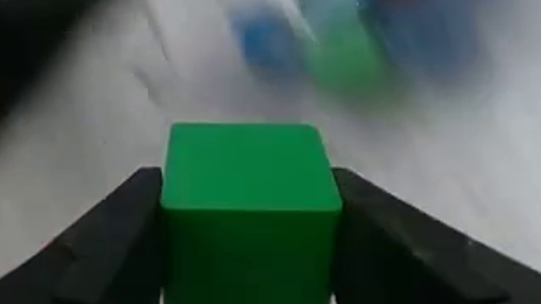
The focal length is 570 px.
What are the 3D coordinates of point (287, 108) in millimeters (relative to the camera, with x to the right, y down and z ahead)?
(8, -23, 301)

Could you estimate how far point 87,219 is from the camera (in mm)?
78

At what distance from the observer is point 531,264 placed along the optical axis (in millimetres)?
213

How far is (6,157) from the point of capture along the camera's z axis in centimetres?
49.2

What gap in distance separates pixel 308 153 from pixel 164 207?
0.101ft

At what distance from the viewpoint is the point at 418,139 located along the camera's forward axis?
0.252m

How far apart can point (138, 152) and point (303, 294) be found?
0.289 meters

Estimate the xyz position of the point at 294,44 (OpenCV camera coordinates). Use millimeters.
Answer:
(13, -59, 309)

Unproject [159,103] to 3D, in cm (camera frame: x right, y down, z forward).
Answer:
(-7.5, -3.2, 37.3)

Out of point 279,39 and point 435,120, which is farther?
point 279,39

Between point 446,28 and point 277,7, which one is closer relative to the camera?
point 446,28

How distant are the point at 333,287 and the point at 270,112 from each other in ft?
0.690

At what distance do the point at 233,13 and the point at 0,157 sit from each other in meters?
0.284

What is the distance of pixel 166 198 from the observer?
3.48 inches

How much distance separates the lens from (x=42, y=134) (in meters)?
0.462

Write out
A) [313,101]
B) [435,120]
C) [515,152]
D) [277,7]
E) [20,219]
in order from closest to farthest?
[515,152]
[435,120]
[313,101]
[277,7]
[20,219]

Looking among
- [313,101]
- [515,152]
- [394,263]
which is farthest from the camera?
[313,101]

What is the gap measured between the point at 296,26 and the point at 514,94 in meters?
0.124

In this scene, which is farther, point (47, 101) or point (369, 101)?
point (47, 101)

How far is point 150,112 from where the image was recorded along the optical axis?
375 mm

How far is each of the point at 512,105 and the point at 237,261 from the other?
0.173m

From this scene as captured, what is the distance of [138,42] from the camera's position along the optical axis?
411 mm

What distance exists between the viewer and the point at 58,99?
46.3 cm
